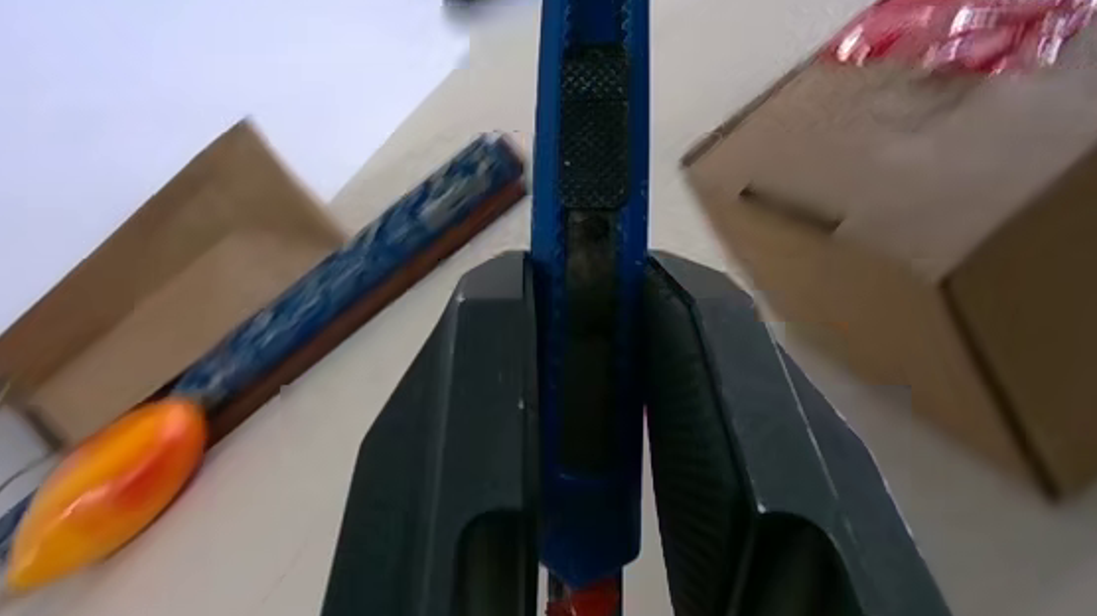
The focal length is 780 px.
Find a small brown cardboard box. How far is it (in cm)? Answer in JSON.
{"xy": [955, 235], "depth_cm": 12.5}
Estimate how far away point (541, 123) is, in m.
0.098
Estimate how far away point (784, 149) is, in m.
0.186
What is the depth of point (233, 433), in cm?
46.7
